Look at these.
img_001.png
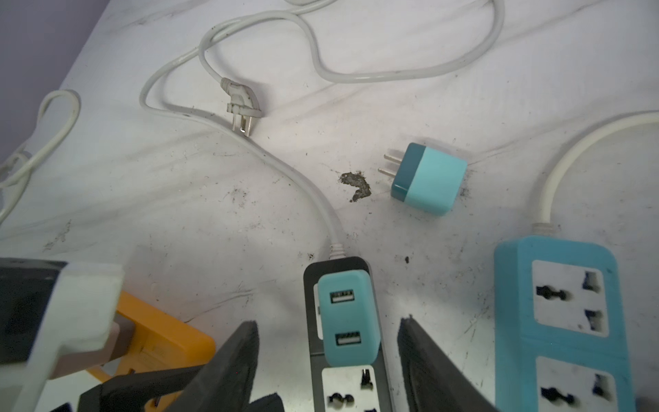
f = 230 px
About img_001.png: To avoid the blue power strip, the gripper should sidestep left.
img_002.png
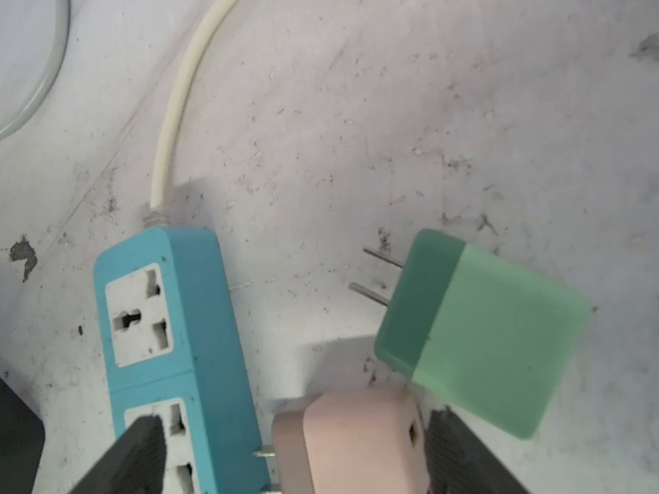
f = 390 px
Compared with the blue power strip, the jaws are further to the right in the image.
